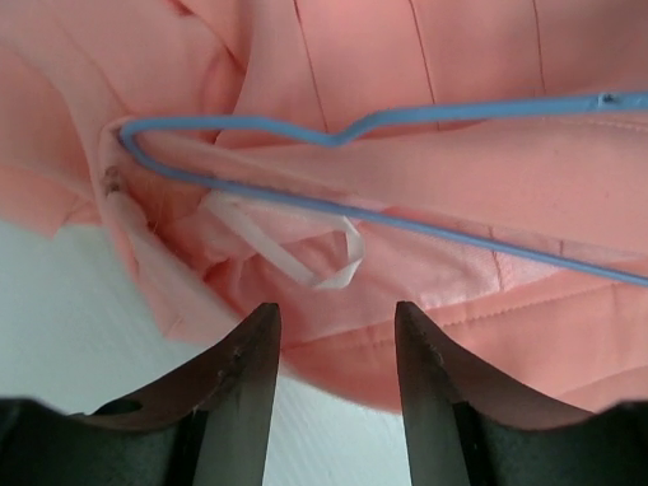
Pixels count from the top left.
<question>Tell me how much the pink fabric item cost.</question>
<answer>Can't tell from the photo.</answer>
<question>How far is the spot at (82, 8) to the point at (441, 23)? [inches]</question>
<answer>~4.6 in</answer>
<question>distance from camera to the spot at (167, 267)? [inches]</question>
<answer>~6.7 in</answer>
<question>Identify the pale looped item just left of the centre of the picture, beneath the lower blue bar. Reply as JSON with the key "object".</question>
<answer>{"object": "white ribbon loop"}</answer>
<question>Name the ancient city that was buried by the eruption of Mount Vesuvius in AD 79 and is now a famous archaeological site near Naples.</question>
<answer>The city was Pompeii.</answer>
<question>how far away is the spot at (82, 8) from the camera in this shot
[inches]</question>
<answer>~6.1 in</answer>
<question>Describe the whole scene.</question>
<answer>A piece of salmon-pink clothing or fabric with visible seams lies on a pale surface, with part of a blue hanger resting across it. A loop of white ribbon sits among the folds. Two dark gripper fingers reach in from the bottom of the picture.</answer>
